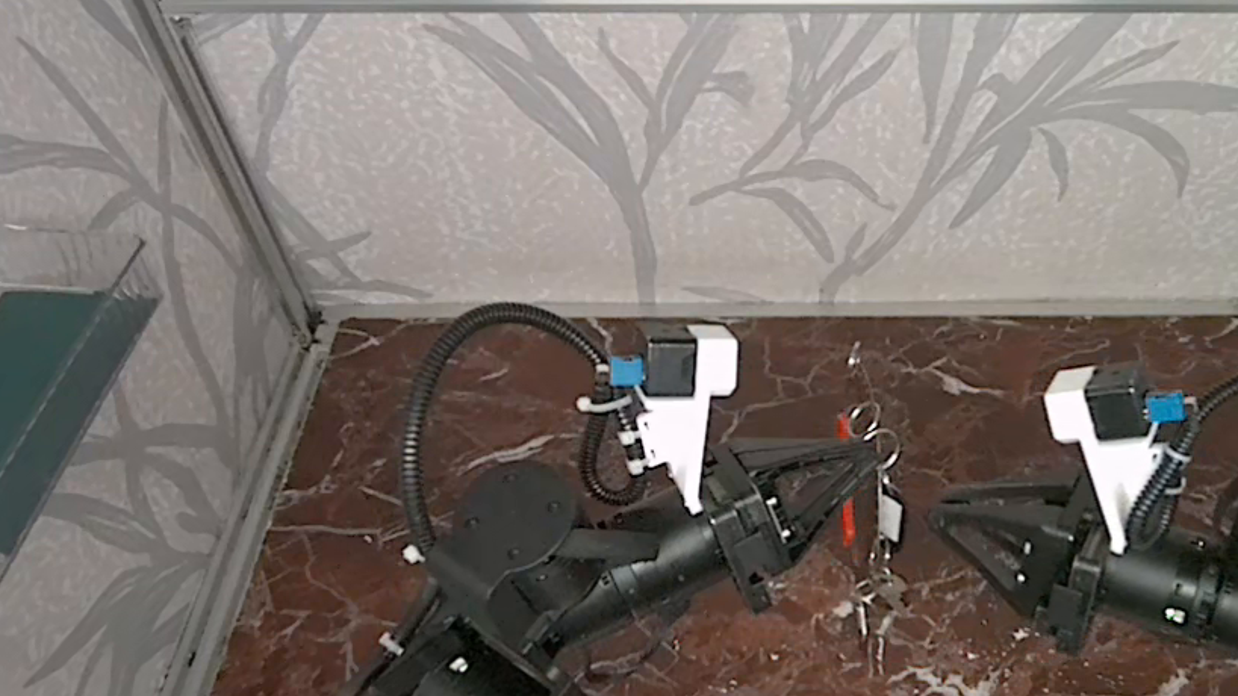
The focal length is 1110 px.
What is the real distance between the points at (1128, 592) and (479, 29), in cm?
77.7
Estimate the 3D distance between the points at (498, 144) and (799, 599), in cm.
54.3
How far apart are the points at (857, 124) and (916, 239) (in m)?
0.165
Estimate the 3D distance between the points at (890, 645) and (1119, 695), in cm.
19.8
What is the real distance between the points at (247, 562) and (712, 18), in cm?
67.5
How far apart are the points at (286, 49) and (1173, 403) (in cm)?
88.0
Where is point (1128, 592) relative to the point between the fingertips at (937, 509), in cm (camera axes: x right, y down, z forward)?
9.1, 3.8, -6.1
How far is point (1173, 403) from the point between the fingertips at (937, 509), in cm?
15.2
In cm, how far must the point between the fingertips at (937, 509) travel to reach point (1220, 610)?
16.0
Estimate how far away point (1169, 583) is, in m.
0.570
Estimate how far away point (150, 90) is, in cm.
100.6
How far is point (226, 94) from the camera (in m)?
1.057
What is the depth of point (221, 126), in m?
1.063
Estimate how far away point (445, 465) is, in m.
1.110
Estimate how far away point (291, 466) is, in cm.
111.3
